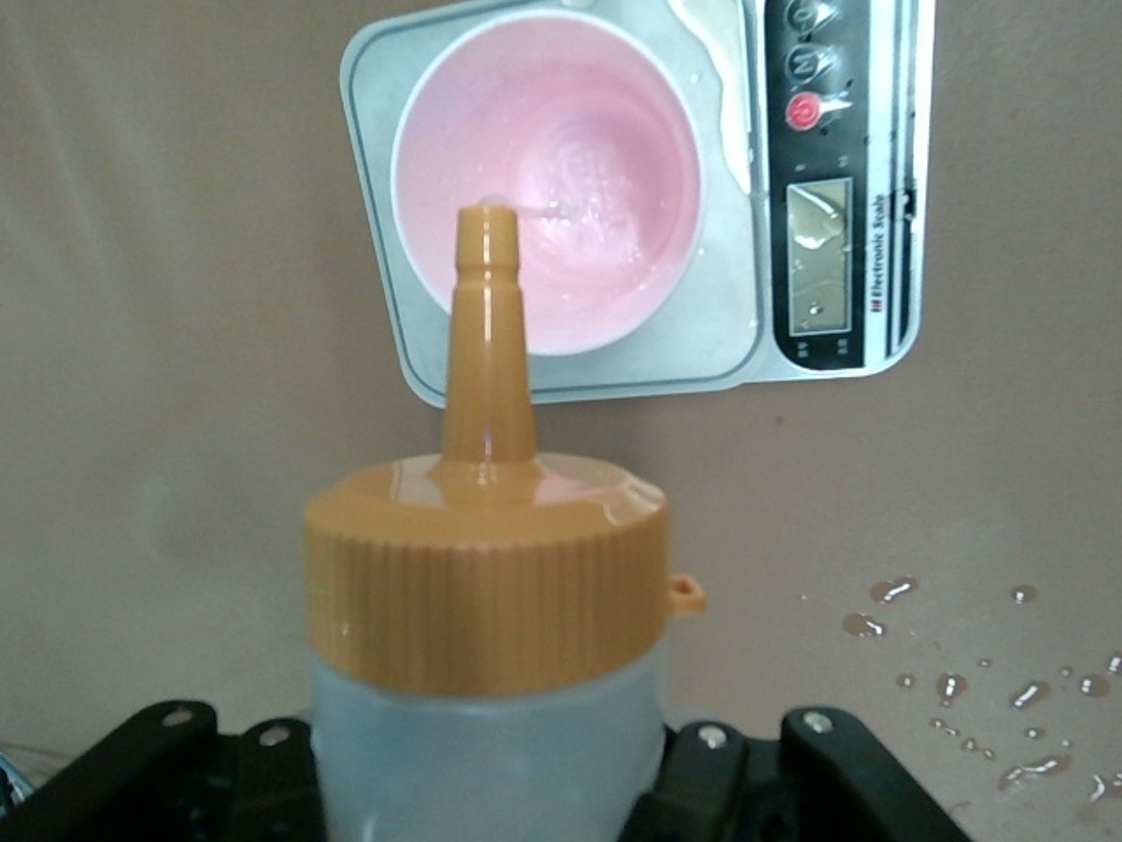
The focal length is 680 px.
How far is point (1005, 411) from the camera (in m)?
0.268
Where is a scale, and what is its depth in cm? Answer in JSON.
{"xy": [707, 162], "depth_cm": 22.5}
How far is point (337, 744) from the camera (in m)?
0.082
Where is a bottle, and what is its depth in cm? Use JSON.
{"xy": [497, 595], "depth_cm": 7.6}
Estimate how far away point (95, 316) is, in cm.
34.5
